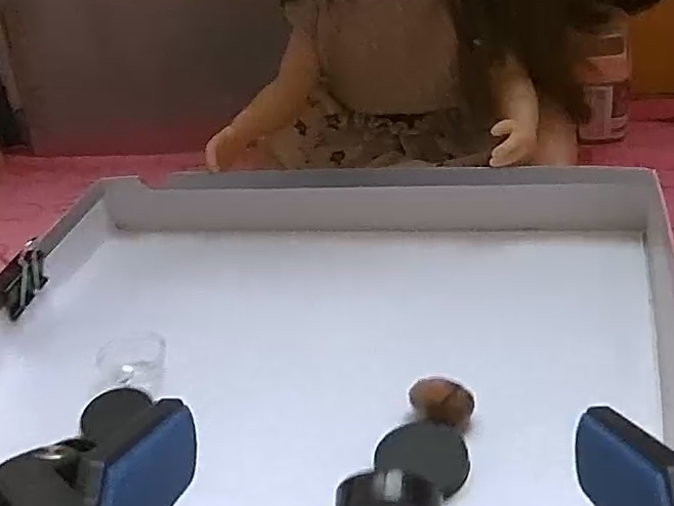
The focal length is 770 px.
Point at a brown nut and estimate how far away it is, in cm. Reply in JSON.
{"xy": [438, 397], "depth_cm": 27.3}
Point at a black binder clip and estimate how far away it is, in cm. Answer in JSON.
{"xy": [17, 282], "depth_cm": 34.2}
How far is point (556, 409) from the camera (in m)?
0.28
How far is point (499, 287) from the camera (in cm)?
34.0
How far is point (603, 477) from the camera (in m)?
0.12
